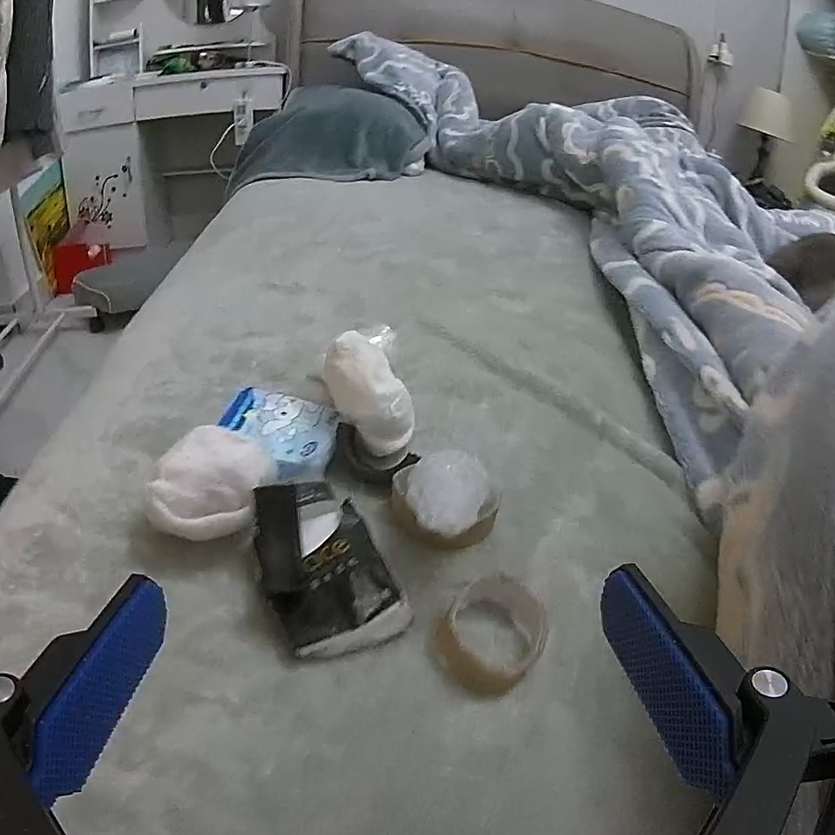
> For an arm entering from the left edge of the camera's view, which of the empty tape roll or the blue tissue pack is first in line?
the blue tissue pack
> Reading this image like a line of Arabic text, which would you reach first, the white wad or the empty tape roll?
the empty tape roll
> If you slide a sheet of paper up over the printed photo from its bottom edge, which of the blue tissue pack or the empty tape roll gets hidden first?
the empty tape roll
> Sweeping upward from the bottom border of the picture, would the blue tissue pack be reached before the black wrapper?
no
> Say someone nudges the blue tissue pack straight away from the middle of the picture. Would it slide right or left?
left
> To move the white wad farther from the frame's centre, would a right or left pan of the camera help?
right
